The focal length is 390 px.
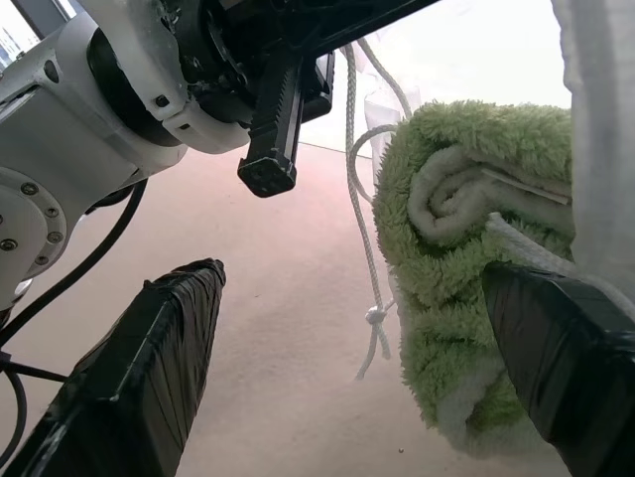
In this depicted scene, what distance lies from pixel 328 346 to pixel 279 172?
7.72 inches

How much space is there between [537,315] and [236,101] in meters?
0.103

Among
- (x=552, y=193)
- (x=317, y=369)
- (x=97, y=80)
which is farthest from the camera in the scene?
(x=317, y=369)

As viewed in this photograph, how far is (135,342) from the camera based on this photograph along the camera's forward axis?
6.3 centimetres

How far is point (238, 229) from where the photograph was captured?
1.356 ft

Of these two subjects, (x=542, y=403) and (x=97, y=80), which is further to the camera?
(x=97, y=80)

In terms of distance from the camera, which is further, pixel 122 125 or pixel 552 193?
pixel 122 125

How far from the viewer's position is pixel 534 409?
7.4 cm

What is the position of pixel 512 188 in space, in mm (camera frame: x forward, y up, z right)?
(97, 13, 51)

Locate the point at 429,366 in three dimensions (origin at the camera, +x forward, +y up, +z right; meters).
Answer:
(0.113, -0.037, 0.035)

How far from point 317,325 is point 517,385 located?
8.46 inches

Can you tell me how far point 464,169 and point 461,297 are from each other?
0.113 feet

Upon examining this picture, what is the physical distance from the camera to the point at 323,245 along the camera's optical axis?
34.7 centimetres

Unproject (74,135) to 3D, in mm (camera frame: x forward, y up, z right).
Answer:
(132, 36, -80)

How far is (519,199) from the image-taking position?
0.096 metres

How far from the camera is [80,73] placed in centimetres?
12.3

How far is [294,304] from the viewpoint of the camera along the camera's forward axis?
1.025 ft

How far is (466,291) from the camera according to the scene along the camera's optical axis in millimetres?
105

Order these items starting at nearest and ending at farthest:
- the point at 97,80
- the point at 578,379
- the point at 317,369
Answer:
the point at 578,379 < the point at 97,80 < the point at 317,369

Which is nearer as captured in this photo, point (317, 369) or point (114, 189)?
point (114, 189)

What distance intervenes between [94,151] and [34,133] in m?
0.018

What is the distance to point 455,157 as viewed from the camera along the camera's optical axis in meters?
0.100

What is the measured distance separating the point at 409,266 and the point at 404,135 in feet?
0.121
